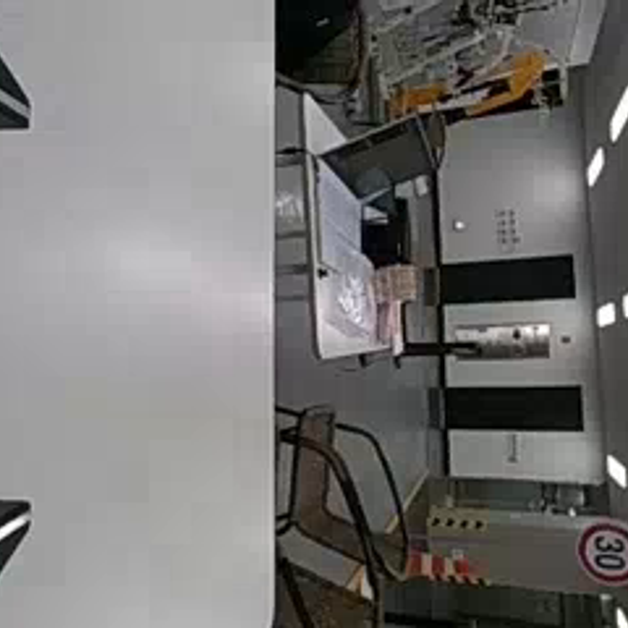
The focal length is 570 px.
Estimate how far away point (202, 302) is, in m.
0.55
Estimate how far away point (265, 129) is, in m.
0.71
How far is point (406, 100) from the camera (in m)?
6.28
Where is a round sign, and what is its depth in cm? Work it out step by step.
Position in the image: (610, 548)
Opposite edges: (612, 524), (612, 584)
Size in pixels = 584 − 524 = 60 px
Real size ≈ 44.7 cm
Depth = focal length × real size / size in pixels = 570 × 44.7 / 60 = 424.6 cm
